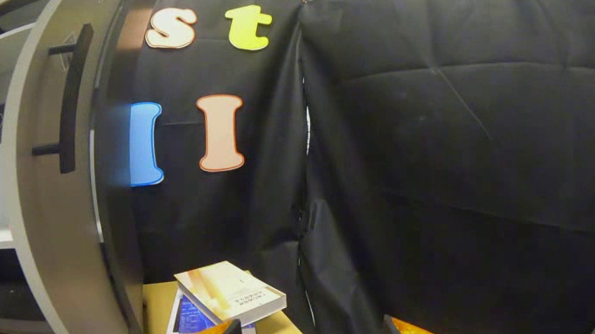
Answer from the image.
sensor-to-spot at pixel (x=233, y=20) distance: 38.8 inches
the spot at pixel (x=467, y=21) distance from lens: 20.0 inches
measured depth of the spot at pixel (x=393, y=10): 27.2 inches
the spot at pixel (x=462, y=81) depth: 21.3 inches
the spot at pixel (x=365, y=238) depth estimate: 32.0 inches
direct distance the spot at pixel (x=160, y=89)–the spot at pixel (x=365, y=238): 34.3 inches
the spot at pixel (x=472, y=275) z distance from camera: 20.1 inches
